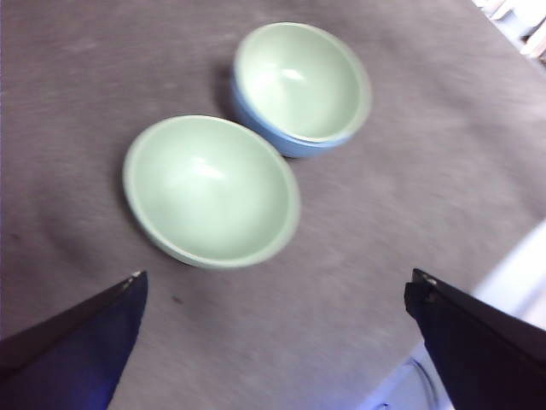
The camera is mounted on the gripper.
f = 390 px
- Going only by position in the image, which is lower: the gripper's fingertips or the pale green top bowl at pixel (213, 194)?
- The gripper's fingertips are lower in the image.
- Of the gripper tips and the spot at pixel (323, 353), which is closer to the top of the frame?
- The gripper tips are nearer the top of the frame than the spot at pixel (323, 353).
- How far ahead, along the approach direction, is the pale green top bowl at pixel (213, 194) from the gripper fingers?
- Approx. 23.0 centimetres.
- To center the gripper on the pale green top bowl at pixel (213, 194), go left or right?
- Hmm, left.
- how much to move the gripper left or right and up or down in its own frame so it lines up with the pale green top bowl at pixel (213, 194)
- Go 6.2 centimetres left and 4.6 centimetres down.
